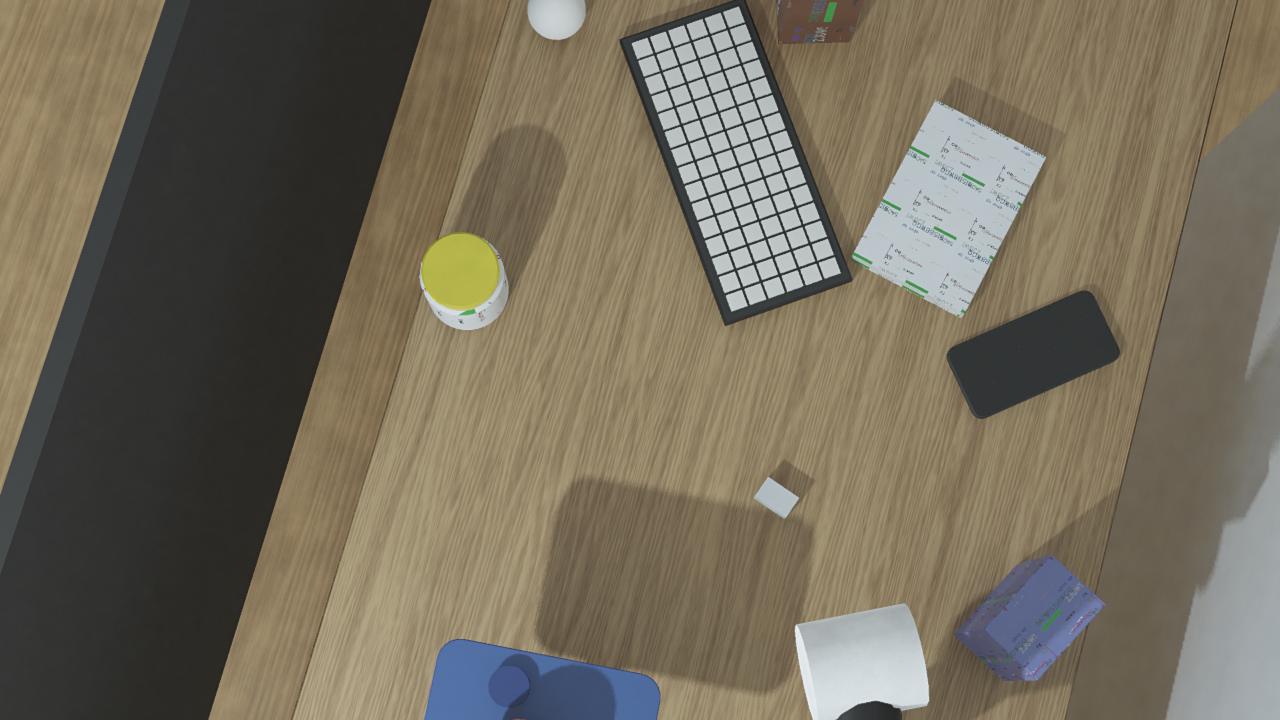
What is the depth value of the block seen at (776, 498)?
The distance from the camera to the block seen at (776, 498) comes out to 186 centimeters.
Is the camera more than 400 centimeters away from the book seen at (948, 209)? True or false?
False.
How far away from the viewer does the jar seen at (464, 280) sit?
From the viewpoint of this photo, the jar seen at (464, 280) is 181 centimeters away.
